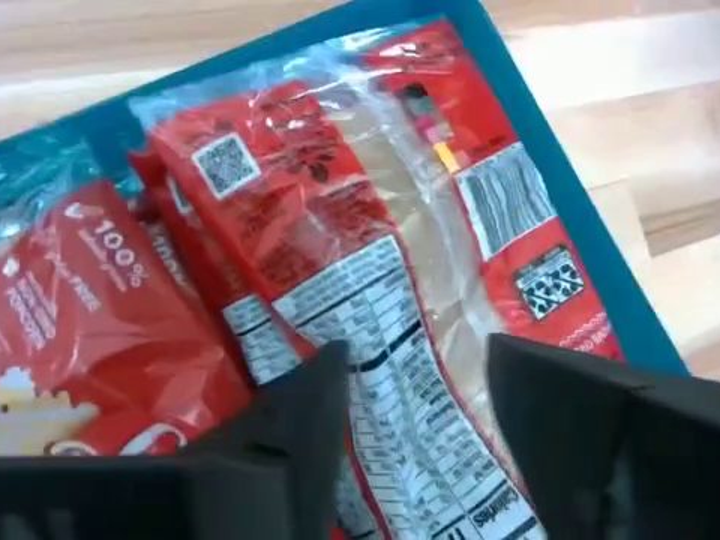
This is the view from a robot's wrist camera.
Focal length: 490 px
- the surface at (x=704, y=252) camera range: 25 centimetres
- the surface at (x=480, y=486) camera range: 12 centimetres
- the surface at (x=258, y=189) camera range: 12 centimetres
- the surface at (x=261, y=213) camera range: 12 centimetres
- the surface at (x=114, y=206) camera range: 11 centimetres
